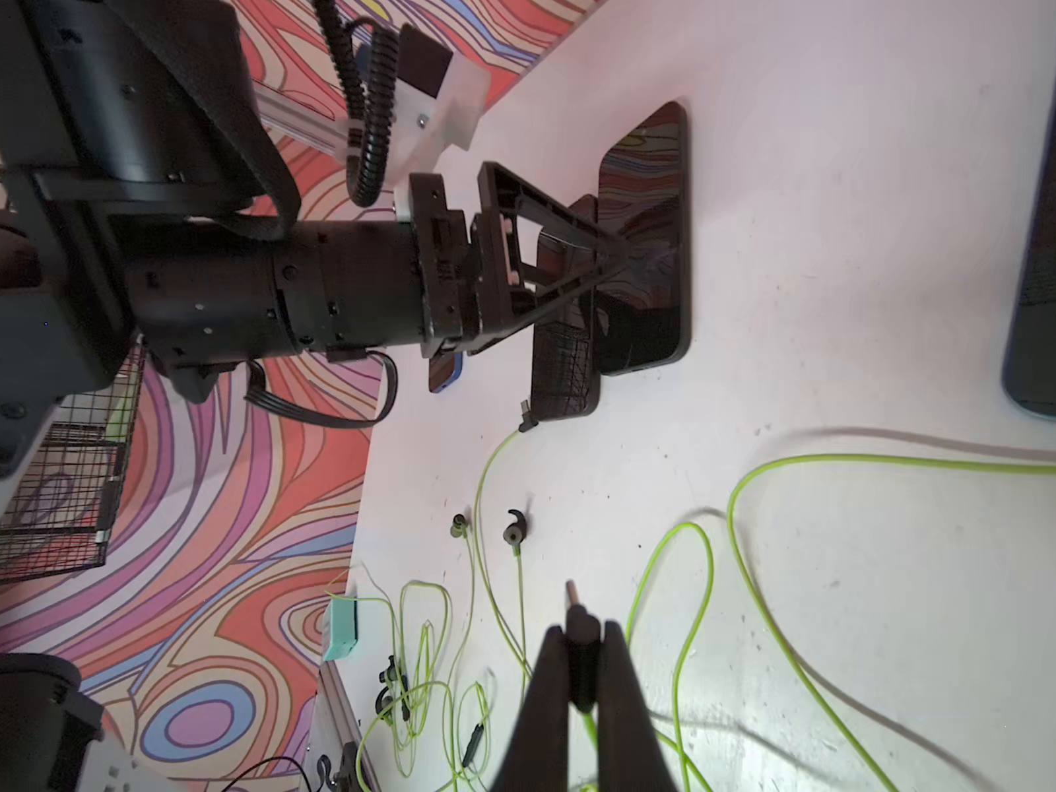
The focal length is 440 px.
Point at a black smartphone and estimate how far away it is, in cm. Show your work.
Pixel: (642, 183)
Opposite edges: (642, 123), (642, 368)
Size in pixels = 368 - 123 = 245 px
Actual size: about 15.6 cm
Depth = focal length * actual size / size in pixels = 440 * 15.6 / 245 = 28.0 cm
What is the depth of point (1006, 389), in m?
0.138
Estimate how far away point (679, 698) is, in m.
0.216
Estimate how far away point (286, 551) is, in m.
0.665
